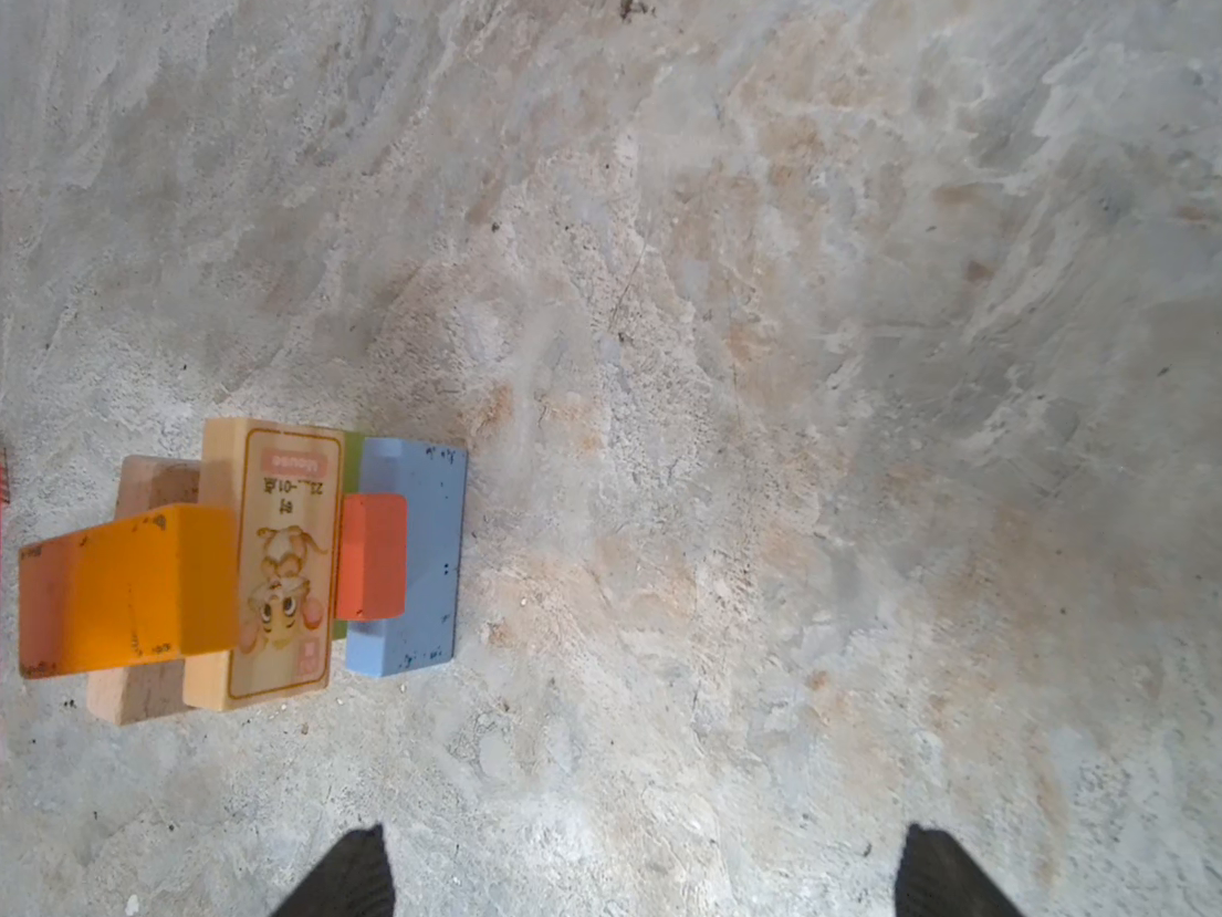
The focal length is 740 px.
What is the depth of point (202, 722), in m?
0.28
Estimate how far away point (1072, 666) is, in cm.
15.1
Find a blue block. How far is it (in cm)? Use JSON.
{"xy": [409, 468], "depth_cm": 20.6}
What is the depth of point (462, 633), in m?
0.22
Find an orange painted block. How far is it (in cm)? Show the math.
Position in the image: (129, 587)
Edges: (116, 521), (137, 664)
Span in pixels = √((137 − 116)² + (664 − 521)²) = 145 px
Actual span ≈ 2.8 cm
Distance from the camera = focal length × actual span / span in pixels = 740 × 2.8 / 145 = 14.3 cm
